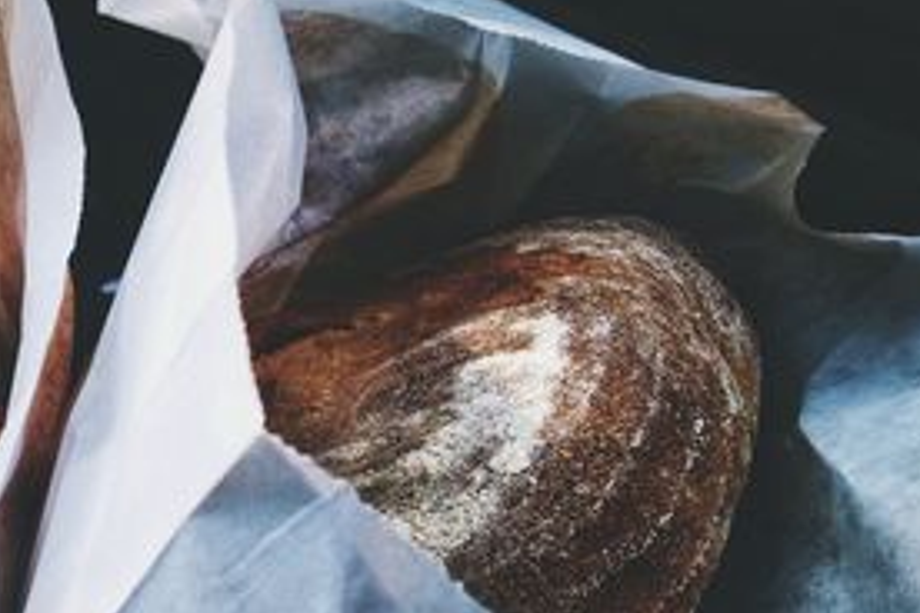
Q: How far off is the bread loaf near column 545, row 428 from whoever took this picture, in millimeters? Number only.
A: 568
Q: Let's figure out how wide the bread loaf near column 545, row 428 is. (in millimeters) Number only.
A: 115
